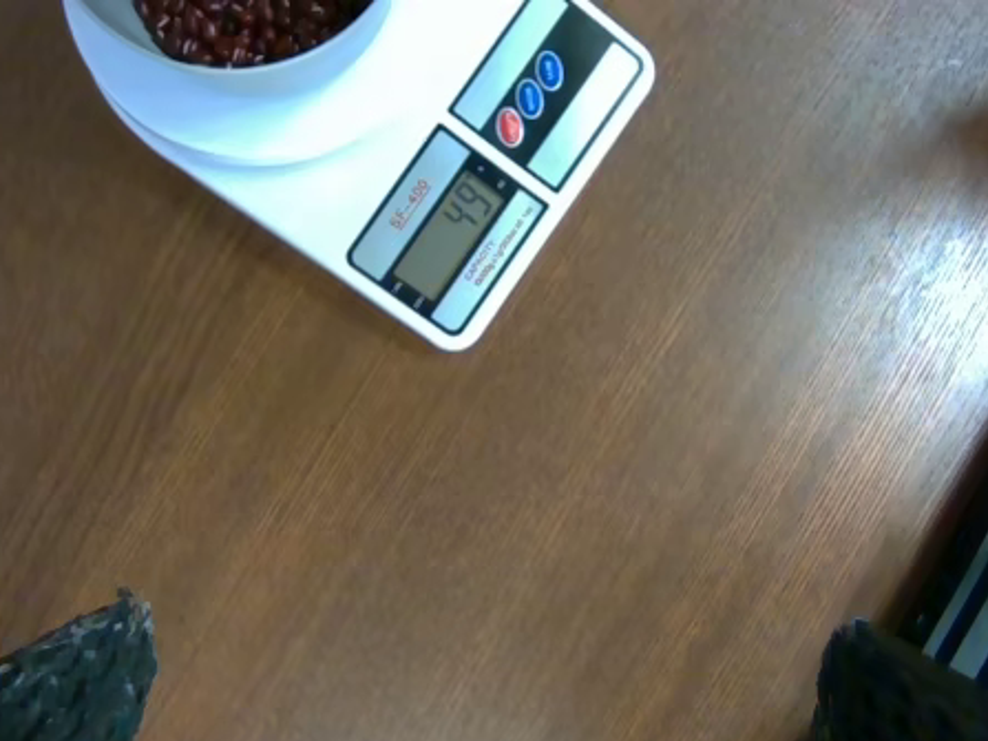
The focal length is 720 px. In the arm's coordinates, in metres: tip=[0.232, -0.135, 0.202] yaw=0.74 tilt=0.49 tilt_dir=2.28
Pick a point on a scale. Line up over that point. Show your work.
Scale: at (412, 169)
Where the gripper would land: (487, 497)
Gap right in the picture ≈ -0.032 m
Gap up in the picture ≈ 0.134 m
Picture right, in the arm's axes = (cos(yaw), sin(yaw)) = (cos(0.74), sin(0.74)) = (0.738, 0.674)
Picture up, in the arm's axes = (-sin(yaw), cos(yaw)) = (-0.674, 0.738)
Move = gap right * picture right + gap up * picture up = -0.032 * (0.738, 0.674) + 0.134 * (-0.674, 0.738) = (-0.114, 0.077) m
Goal = tip + move = (0.232, -0.135) + (-0.114, 0.077) = (0.118, -0.058) m
Distance to move = sqrt((-0.114)^2 + 0.077^2) = 0.138 m
Lined up to begin with (within 0.02 m)? 0.138 >= 0.02, so no
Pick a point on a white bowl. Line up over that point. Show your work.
White bowl: at (308, 69)
Where the gripper would land: (487, 497)
Gap right in the picture ≈ -0.060 m
Gap up in the picture ≈ 0.147 m
Picture right, in the arm's axes = (cos(yaw), sin(yaw)) = (cos(0.74), sin(0.74)) = (0.738, 0.674)
Picture up, in the arm's axes = (-sin(yaw), cos(yaw)) = (-0.674, 0.738)
Move = gap right * picture right + gap up * picture up = -0.060 * (0.738, 0.674) + 0.147 * (-0.674, 0.738) = (-0.143, 0.068) m
Goal = tip + move = (0.232, -0.135) + (-0.143, 0.068) = (0.089, -0.067) m
Distance to move = sqrt((-0.143)^2 + 0.068^2) = 0.158 m
Lined up to begin with (within 0.02 m)? 0.158 >= 0.02, so no
